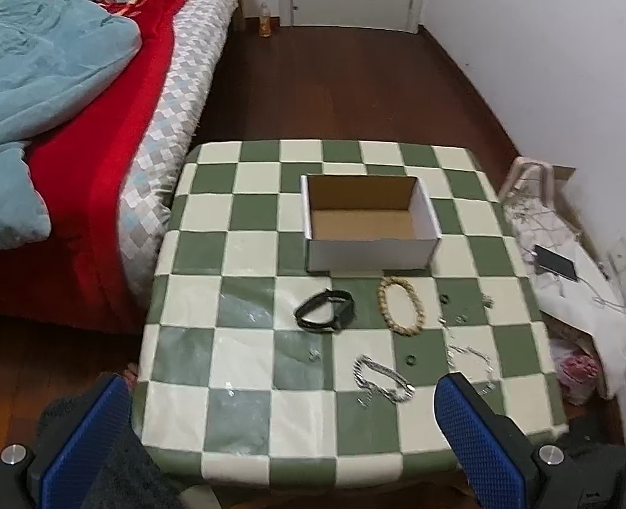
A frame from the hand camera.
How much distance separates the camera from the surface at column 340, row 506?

Around 67.1 cm.

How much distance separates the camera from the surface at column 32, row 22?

Around 77.9 cm.

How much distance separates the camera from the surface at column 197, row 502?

Around 38.5 cm.

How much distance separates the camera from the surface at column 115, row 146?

Around 59.4 cm.

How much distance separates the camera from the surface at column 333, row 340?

Around 45.8 cm.

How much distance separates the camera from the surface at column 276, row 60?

Around 180.7 cm.

